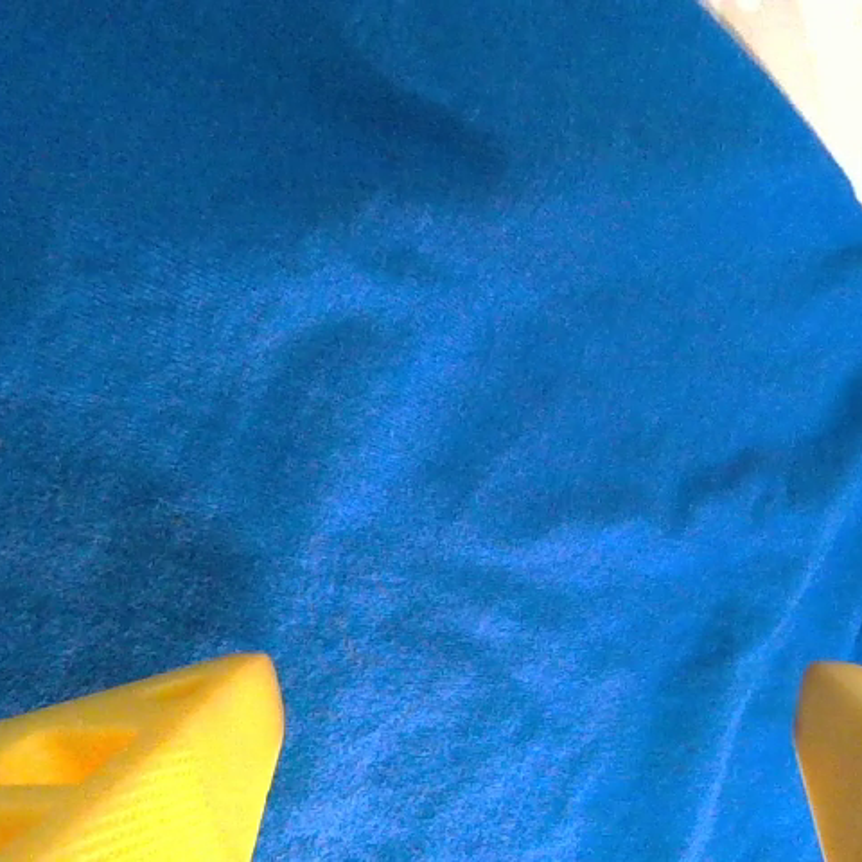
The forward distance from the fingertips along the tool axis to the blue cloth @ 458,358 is 4.2 centimetres.
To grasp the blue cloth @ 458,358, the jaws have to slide left.
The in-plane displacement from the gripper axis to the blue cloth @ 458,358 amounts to 1.3 centimetres to the left and 3.2 centimetres up.
